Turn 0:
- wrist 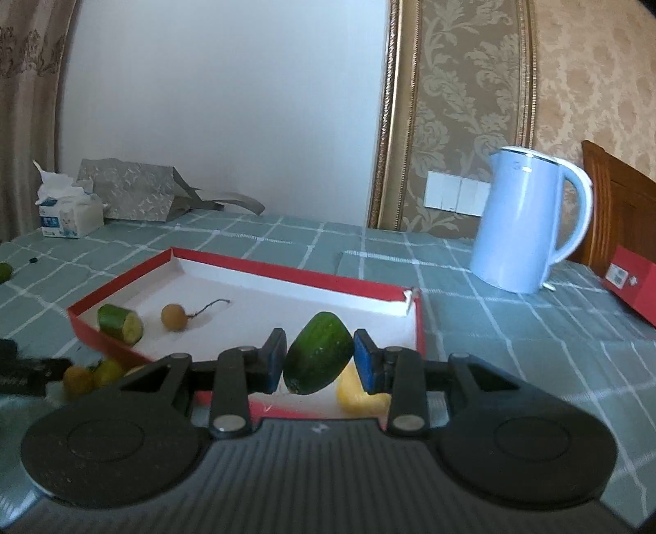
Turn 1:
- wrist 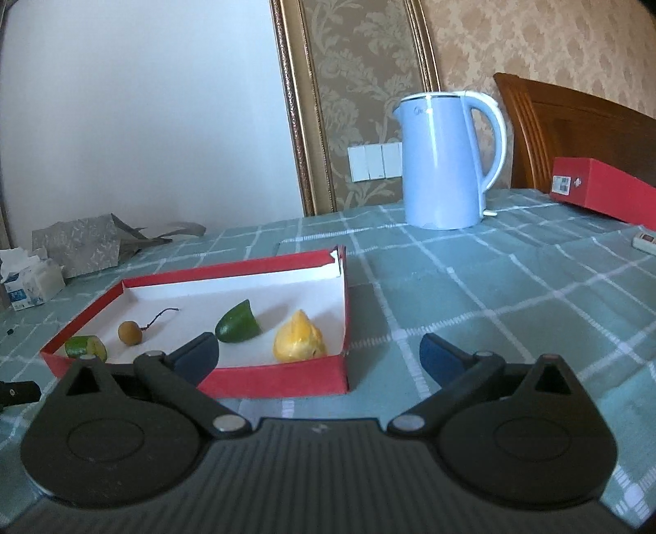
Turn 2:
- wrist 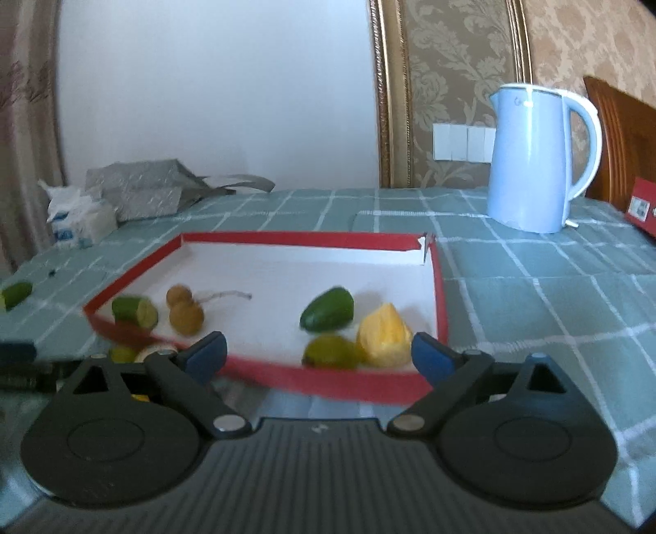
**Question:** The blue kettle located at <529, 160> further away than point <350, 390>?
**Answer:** Yes

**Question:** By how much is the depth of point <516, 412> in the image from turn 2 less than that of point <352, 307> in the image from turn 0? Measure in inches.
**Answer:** 11.5

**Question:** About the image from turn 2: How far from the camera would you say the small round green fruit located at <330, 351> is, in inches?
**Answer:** 7.2

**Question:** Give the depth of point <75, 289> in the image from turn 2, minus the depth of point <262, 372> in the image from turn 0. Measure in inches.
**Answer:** 9.9

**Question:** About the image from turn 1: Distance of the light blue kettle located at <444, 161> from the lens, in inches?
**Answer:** 18.0

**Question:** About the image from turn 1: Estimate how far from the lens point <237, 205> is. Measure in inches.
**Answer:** 33.5

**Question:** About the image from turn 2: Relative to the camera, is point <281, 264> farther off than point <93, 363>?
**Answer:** Yes

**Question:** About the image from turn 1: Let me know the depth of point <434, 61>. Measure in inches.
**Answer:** 26.1

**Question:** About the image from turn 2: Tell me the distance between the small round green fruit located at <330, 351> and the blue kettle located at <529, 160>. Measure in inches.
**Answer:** 16.7

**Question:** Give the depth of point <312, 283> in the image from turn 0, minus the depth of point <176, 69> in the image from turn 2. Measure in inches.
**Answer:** -14.9

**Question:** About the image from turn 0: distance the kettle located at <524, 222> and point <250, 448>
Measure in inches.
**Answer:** 20.1

